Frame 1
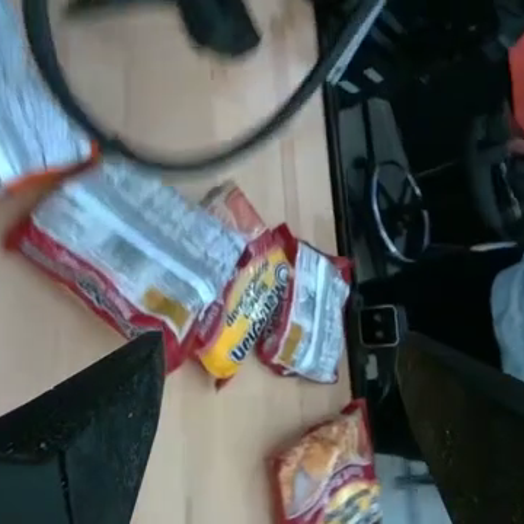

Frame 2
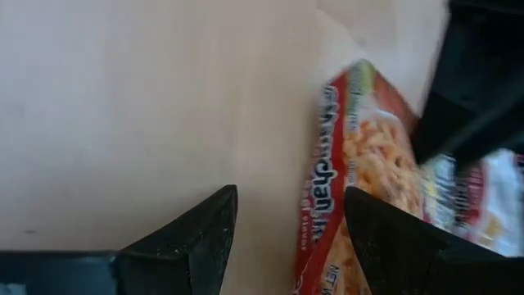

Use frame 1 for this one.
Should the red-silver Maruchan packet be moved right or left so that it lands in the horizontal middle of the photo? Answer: right
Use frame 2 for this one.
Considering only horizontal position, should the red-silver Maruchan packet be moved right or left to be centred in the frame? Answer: left
